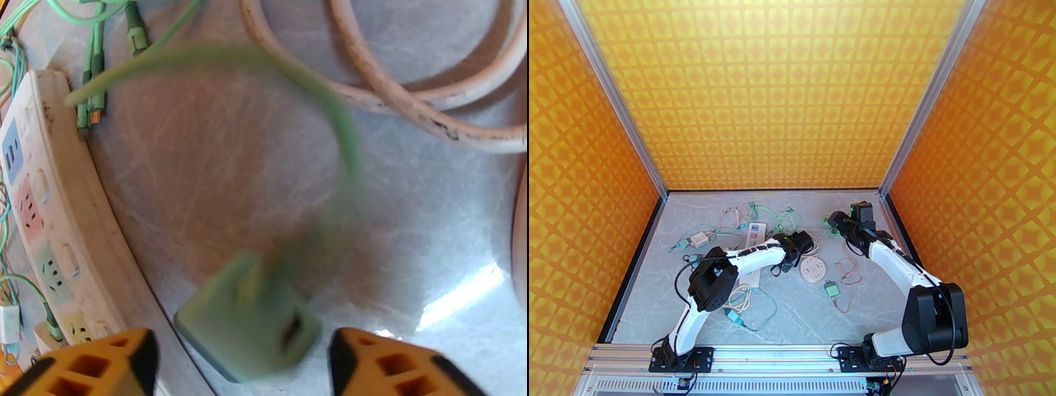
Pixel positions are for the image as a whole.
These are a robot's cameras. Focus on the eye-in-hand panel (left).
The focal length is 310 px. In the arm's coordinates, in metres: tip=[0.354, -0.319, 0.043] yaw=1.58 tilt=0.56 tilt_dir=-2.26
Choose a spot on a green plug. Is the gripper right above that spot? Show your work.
Green plug: pixel (247, 317)
Going straight down, the gripper lands at: (256, 324)
Offset right in the image ≈ -0.004 m
Offset up in the image ≈ 0.002 m
Image right, in the arm's axes = (cos(yaw), sin(yaw)) = (cos(1.58), sin(1.58)) = (-0.009, 1.000)
Image up, in the arm's axes = (-sin(yaw), cos(yaw)) = (-1.000, -0.009)
Move = offset right × image right + offset up × image up = -0.004 × (-0.009, 1.000) + 0.002 × (-1.000, -0.009) = (-0.002, -0.004) m
Target = tip + move = (0.354, -0.319) + (-0.002, -0.004) = (0.352, -0.323) m
Distance to move = √((-0.002)² + (-0.004)²) = 0.004 m
Lined up (within 0.02 m)? 0.004 < 0.02, so yes
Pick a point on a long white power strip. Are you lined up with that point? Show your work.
Long white power strip: pixel (41, 223)
Going straight down, the gripper lands at: (256, 324)
Offset right in the image ≈ -0.127 m
Offset up in the image ≈ 0.020 m
Image right, in the arm's axes = (cos(yaw), sin(yaw)) = (cos(1.58), sin(1.58)) = (-0.009, 1.000)
Image up, in the arm's axes = (-sin(yaw), cos(yaw)) = (-1.000, -0.009)
Move = offset right × image right + offset up × image up = -0.127 × (-0.009, 1.000) + 0.020 × (-1.000, -0.009) = (-0.019, -0.127) m
Target = tip + move = (0.354, -0.319) + (-0.019, -0.127) = (0.335, -0.446) m
Distance to move = √((-0.019)² + (-0.127)²) = 0.128 m
Lined up (within 0.02 m)? 0.128 ≥ 0.02, so no
